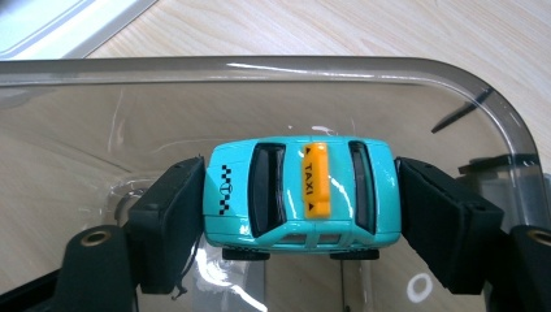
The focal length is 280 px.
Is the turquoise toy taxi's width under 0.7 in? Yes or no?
No

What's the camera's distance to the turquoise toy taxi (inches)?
3.1 in

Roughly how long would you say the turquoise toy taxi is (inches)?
2.3 in

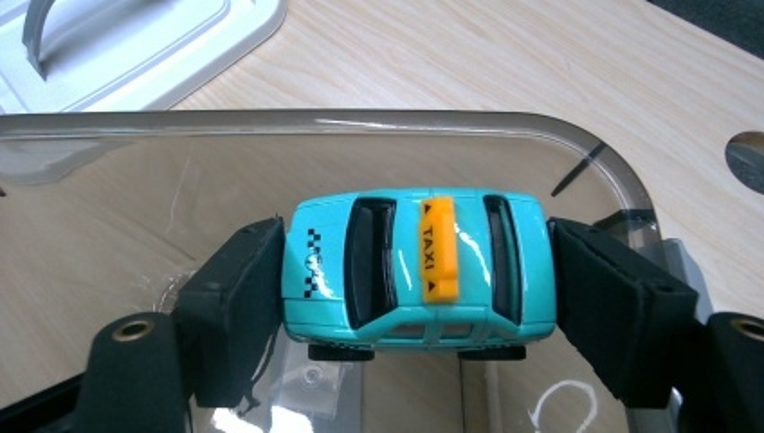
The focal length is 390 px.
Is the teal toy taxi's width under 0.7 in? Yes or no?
No

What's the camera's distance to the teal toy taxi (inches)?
3.2 in

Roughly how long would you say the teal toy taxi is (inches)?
2.3 in

